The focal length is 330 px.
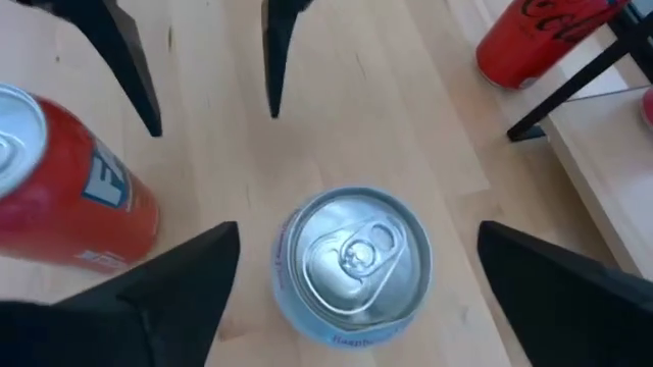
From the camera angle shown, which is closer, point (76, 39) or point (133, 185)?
point (133, 185)

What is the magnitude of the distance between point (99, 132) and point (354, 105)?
0.671 ft

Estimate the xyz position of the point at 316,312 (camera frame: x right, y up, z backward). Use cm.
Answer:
(-0.4, -4.8, -12.3)

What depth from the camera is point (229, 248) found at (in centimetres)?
9.6

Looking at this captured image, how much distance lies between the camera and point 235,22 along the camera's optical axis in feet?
1.009

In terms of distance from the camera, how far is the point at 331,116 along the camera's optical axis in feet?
0.932

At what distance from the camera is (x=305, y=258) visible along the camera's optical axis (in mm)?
128

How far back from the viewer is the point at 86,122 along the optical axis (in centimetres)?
25.2

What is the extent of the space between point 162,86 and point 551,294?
0.292 meters

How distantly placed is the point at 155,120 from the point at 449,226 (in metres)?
0.220

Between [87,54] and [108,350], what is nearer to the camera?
[108,350]

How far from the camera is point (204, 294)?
82mm

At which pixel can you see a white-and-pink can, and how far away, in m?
(351,267), 0.128 m

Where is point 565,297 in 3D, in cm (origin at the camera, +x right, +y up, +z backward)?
(5.3, -2.5, -7.2)

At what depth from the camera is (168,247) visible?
0.228 meters

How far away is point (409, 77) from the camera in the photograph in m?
0.312

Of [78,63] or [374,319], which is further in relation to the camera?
[78,63]

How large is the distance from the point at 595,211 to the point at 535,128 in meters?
0.095
